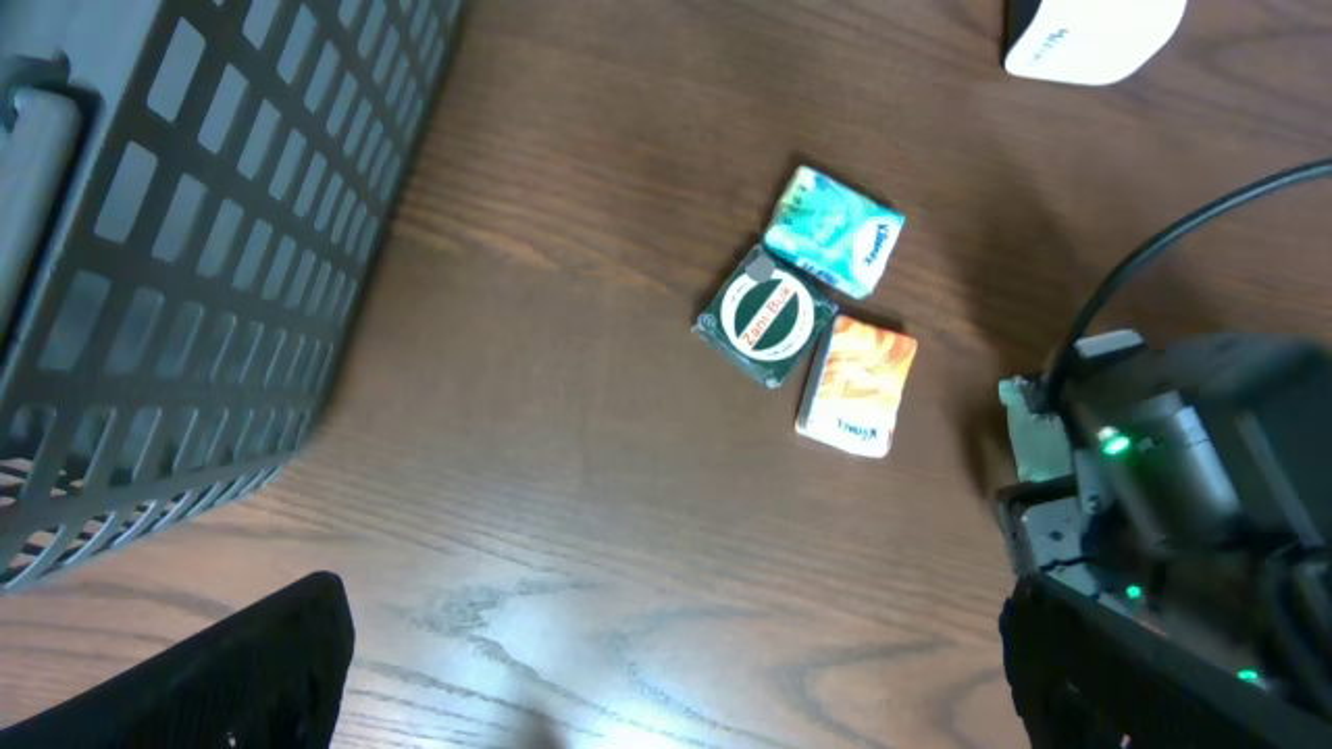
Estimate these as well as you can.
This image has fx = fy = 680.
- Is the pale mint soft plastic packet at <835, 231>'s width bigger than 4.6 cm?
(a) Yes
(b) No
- a
